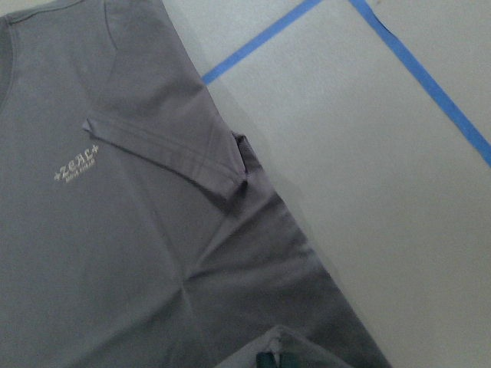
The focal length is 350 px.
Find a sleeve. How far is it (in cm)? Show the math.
Location: (154, 110)
Endpoints: (98, 137), (202, 82)
Size in the image = √((202 − 98)² + (137 − 82)²) = 118 px
Actual size ≈ 11.0 cm
Depth = focal length × actual size / size in the image = 350 × 11.0 / 118 = 32.6 cm
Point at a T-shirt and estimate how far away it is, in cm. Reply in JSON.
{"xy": [154, 251], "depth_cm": 29.5}
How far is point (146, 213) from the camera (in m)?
0.304
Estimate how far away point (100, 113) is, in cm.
33.8
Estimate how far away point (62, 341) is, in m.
0.292
